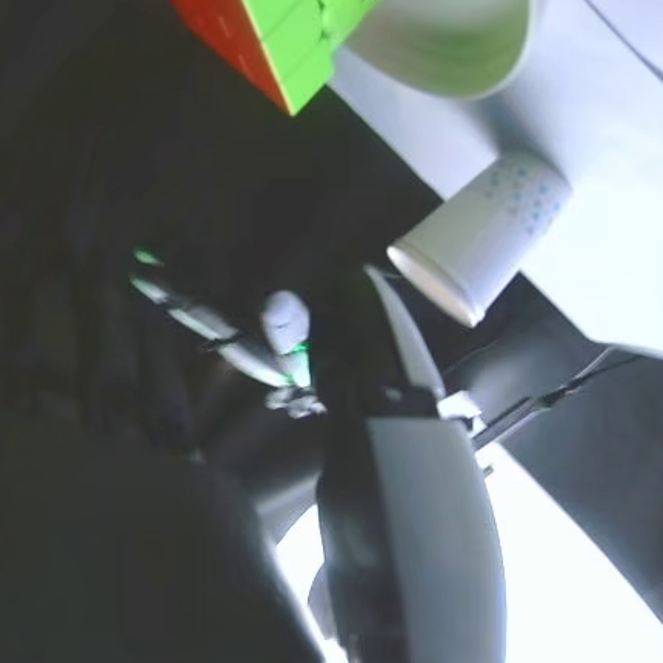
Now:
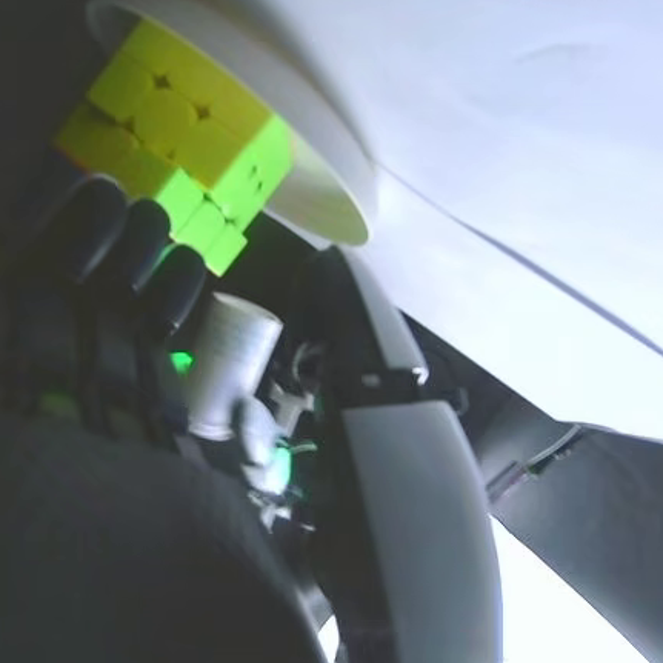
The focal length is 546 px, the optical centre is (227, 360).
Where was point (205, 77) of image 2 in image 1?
out of view
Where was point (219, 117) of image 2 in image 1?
out of view
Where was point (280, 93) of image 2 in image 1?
out of view
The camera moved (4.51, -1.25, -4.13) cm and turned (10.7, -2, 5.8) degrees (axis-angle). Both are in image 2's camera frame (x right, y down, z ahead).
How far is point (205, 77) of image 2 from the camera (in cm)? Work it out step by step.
Match in image 1: out of view, so can't triangulate
Estimated depth: about 25.7 cm
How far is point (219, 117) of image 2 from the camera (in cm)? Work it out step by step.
Match in image 1: out of view, so can't triangulate
Estimated depth: about 25.9 cm
